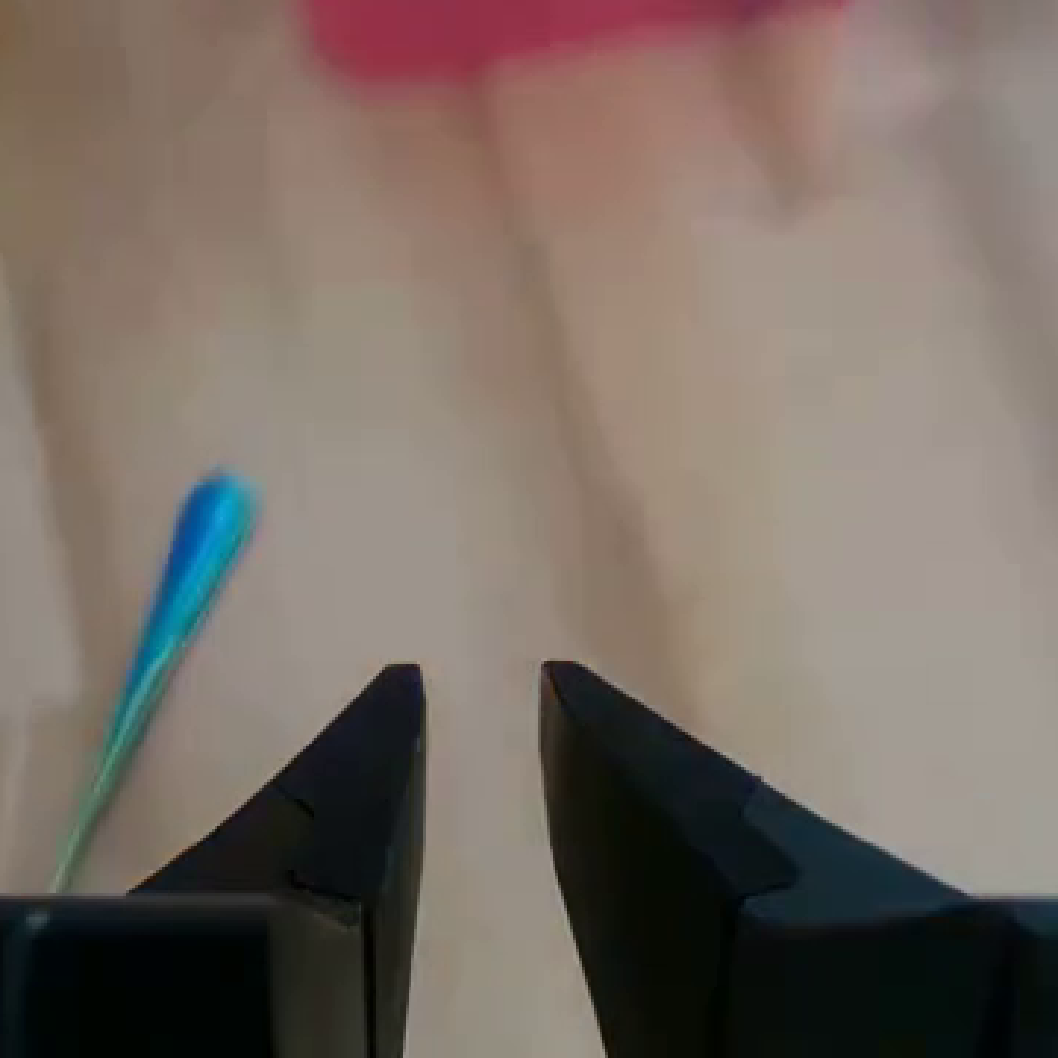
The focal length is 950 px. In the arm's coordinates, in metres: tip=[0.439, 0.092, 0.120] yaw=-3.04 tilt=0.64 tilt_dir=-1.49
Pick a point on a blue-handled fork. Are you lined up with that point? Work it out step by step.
Blue-handled fork: pixel (151, 653)
Going straight down, the gripper lands at: (437, 750)
Offset right in the image ≈ -0.068 m
Offset up in the image ≈ 0.022 m
Image right, in the arm's axes = (cos(yaw), sin(yaw)) = (cos(-3.04), sin(-3.04)) = (-0.995, -0.101)
Image up, in the arm's axes = (-sin(yaw), cos(yaw)) = (0.101, -0.995)
Move = offset right × image right + offset up × image up = -0.068 × (-0.995, -0.101) + 0.022 × (0.101, -0.995) = (0.070, -0.015) m
Goal = tip + move = (0.439, 0.092) + (0.070, -0.015) = (0.509, 0.077) m
Length of the move = √(0.070² + (-0.015)²) = 0.072 m
Lined up (within 0.02 m)? 0.072 ≥ 0.02, so no
